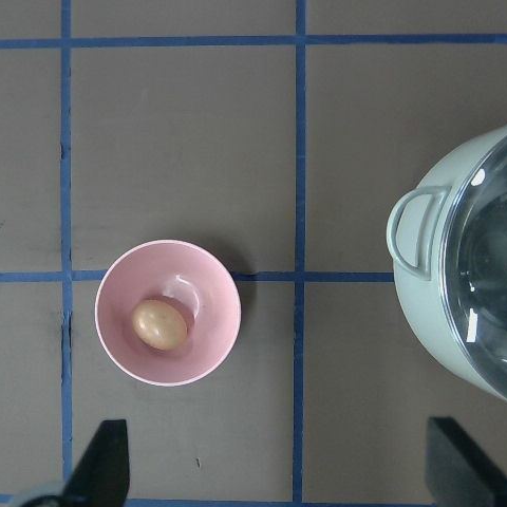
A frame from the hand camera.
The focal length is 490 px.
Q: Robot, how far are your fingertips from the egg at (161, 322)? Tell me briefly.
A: Measured from the fingertips, the egg at (161, 322) is 0.319 m away.
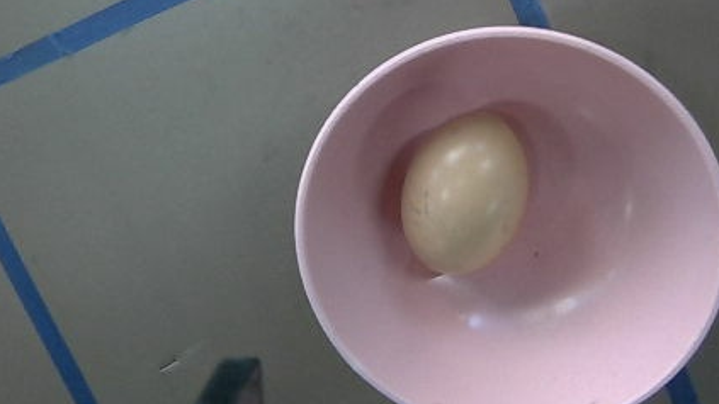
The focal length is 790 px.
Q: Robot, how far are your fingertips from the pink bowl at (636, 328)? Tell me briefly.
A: Measured from the fingertips, the pink bowl at (636, 328) is 0.118 m away.
